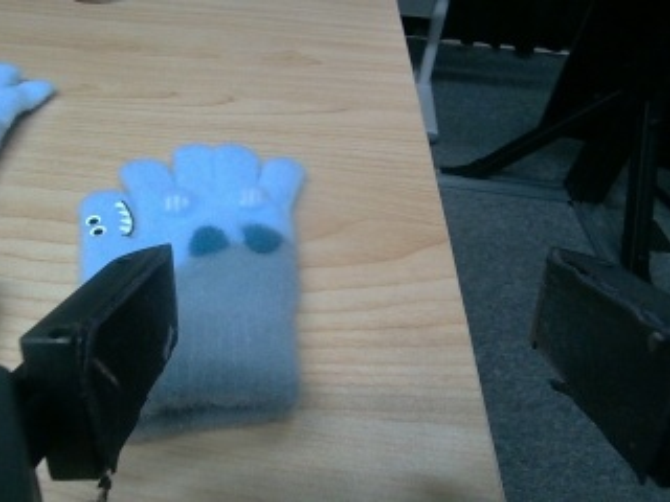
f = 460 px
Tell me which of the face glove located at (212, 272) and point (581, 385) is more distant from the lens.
the face glove located at (212, 272)

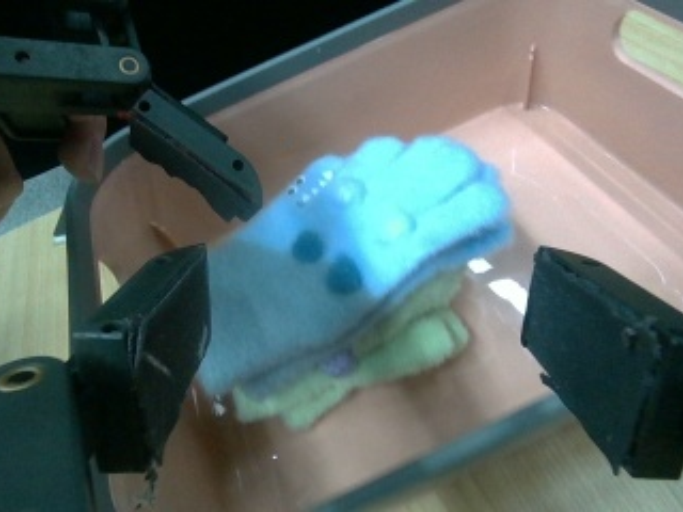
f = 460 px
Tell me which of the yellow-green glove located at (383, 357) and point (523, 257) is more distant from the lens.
point (523, 257)

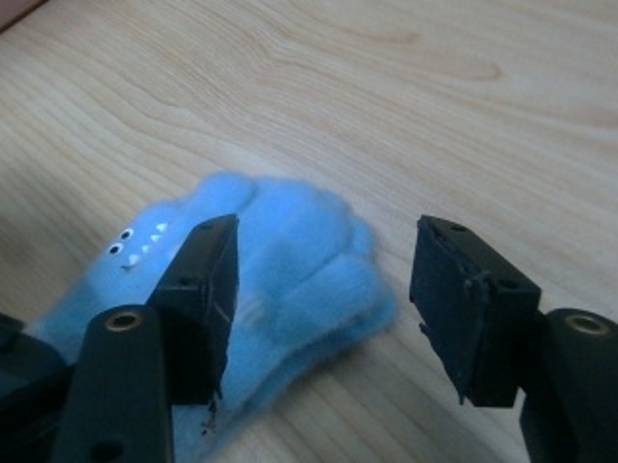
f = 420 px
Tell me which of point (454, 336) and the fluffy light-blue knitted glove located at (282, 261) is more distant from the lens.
the fluffy light-blue knitted glove located at (282, 261)

